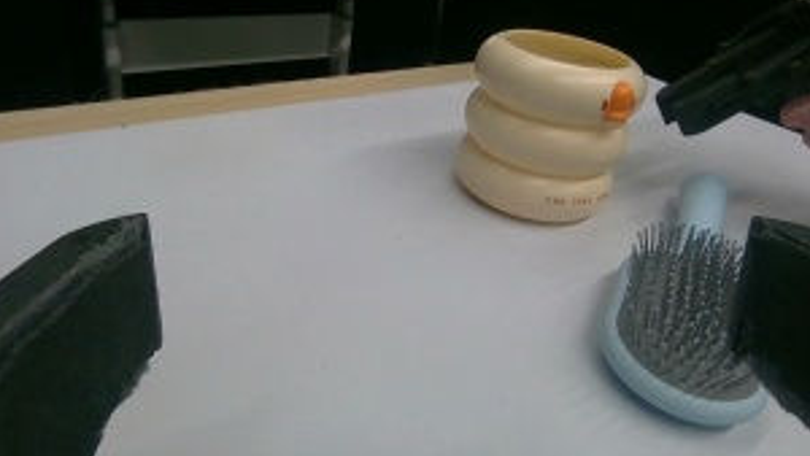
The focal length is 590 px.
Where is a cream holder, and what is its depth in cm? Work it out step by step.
Pixel: (557, 98)
Opposite edges: (468, 100), (621, 151)
Size in pixels = √((621 - 468)² + (151 - 100)²) = 161 px
True size ≈ 9.6 cm
Distance = focal length · true size / size in pixels = 590 · 9.6 / 161 = 35.2 cm
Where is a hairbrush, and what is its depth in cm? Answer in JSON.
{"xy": [670, 357], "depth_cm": 23.9}
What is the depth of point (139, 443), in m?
0.198
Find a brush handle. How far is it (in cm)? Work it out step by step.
Pixel: (703, 198)
Opposite edges: (682, 197), (724, 204)
Size in pixels = √((724 - 682)² + (204 - 197)²) = 43 px
True size ≈ 2.6 cm
Distance = focal length · true size / size in pixels = 590 · 2.6 / 43 = 35.7 cm
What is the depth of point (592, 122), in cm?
32.7
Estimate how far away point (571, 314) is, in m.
0.294
